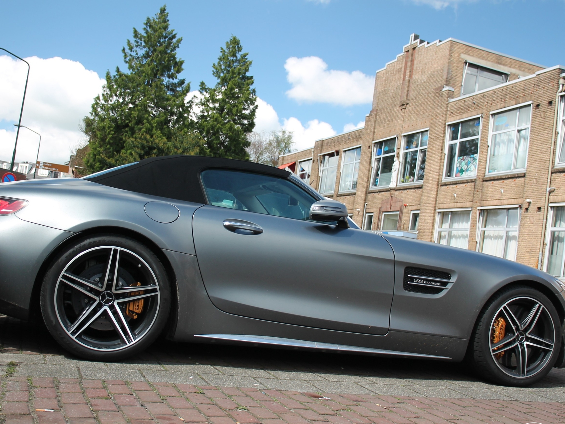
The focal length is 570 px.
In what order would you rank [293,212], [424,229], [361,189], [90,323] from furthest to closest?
[361,189] → [424,229] → [293,212] → [90,323]

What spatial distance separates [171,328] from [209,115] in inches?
1174

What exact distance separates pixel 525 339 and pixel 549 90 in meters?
16.6

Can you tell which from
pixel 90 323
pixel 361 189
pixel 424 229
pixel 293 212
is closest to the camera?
pixel 90 323

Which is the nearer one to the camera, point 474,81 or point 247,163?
point 247,163

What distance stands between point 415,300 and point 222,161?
1626 mm

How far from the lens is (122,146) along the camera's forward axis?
33.0m

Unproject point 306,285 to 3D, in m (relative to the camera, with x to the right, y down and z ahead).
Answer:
(0.15, 0.46, 3.59)

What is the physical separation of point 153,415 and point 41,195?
155cm

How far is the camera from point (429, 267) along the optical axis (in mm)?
3944

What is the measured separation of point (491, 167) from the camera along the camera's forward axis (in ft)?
68.4

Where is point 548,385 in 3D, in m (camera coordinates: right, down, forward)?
(2.08, 1.36, 4.52)

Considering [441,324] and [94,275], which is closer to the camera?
[94,275]

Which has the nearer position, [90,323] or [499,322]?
[90,323]

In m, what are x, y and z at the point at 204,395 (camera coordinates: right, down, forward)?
(-0.41, 0.95, 2.90)

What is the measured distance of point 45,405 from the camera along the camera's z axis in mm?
2439

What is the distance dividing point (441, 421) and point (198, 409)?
4.32 ft

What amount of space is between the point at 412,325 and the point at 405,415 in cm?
89

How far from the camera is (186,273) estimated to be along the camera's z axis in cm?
338

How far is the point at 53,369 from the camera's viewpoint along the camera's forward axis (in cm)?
300

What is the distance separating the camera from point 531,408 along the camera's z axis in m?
3.61

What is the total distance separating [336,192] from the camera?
102 feet

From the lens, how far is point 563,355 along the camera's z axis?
14.3 feet
